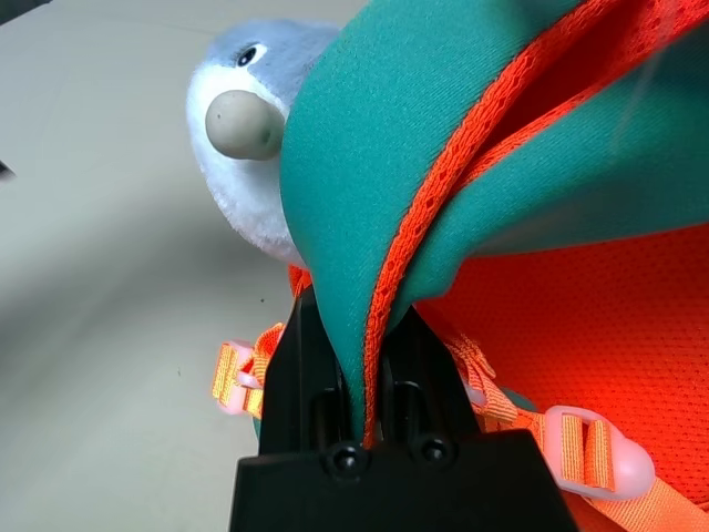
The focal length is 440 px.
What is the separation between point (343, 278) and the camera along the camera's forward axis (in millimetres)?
84

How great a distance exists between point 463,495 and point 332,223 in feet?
0.17

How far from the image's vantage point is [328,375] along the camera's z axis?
86 mm

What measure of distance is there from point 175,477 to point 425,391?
22.5 centimetres

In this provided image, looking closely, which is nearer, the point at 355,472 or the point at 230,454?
the point at 355,472

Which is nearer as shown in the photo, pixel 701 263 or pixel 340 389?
pixel 340 389

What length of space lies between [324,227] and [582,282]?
0.397 feet

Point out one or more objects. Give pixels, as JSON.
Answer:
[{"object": "red-orange mesh panel", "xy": [587, 320]}]

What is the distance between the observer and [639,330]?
0.516 ft

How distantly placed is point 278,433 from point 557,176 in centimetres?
6.4

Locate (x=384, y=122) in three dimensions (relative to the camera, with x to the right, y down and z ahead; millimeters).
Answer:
(6, -24, 75)

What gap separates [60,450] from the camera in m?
0.25

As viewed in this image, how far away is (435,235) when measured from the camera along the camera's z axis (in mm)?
76

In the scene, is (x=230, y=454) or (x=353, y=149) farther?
(x=230, y=454)

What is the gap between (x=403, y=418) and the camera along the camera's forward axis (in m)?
0.09

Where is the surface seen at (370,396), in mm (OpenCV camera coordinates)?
(5, 27, 89)

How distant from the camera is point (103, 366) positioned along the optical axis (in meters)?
0.28

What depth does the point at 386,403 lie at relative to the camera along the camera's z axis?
0.287ft
